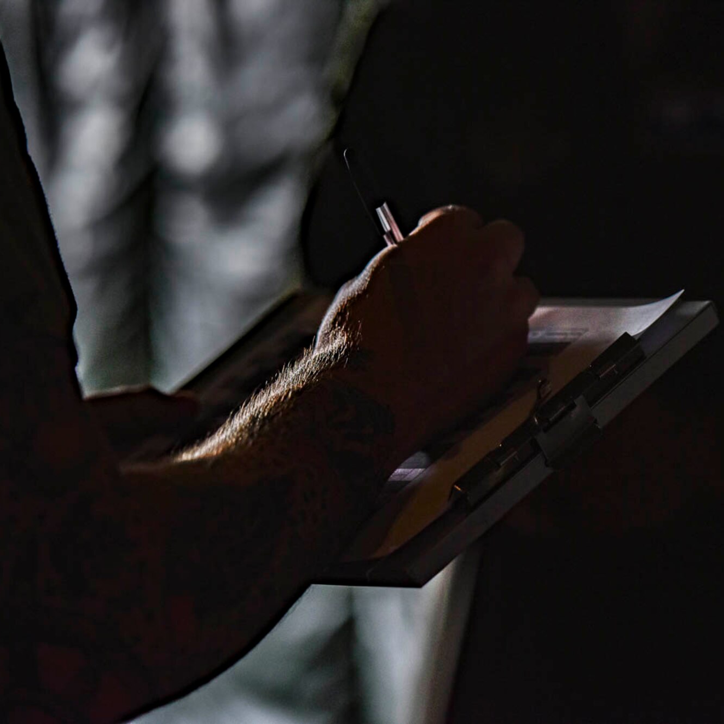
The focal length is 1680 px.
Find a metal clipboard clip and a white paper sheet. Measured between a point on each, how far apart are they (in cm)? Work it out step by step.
Metal clipboard clip: at (553, 423), depth ≈ 73.2 cm
White paper sheet: at (503, 416), depth ≈ 75.7 cm
Offset across the image ≈ 2.2 cm
Depth offset = 75.7 − 73.2 = 2.5 cm
Distance = √(offset across the image² + depth offset²) = √(2.2² + 2.5²) = 3.3 cm
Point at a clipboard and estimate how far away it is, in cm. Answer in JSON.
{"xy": [487, 469], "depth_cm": 71.4}
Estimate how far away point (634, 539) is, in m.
1.016
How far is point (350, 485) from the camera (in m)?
0.727
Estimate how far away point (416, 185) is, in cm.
102.5
